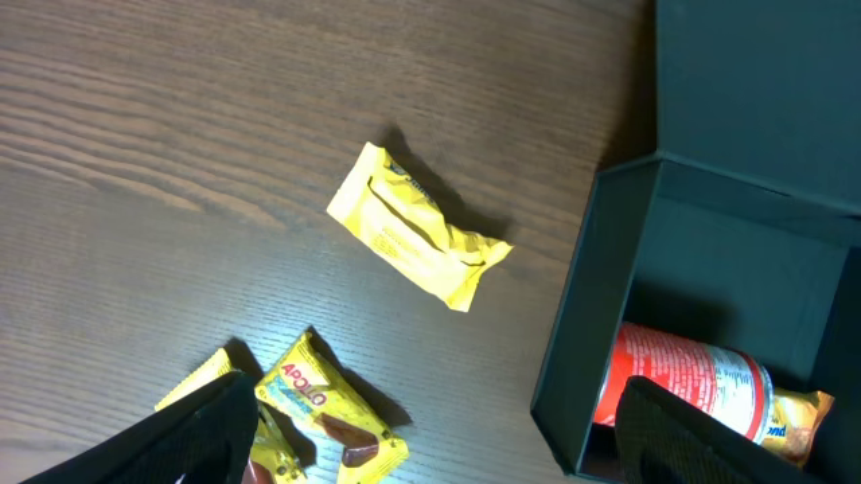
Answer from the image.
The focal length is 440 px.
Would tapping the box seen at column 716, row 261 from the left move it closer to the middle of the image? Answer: no
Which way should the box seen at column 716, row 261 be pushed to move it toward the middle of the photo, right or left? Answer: left
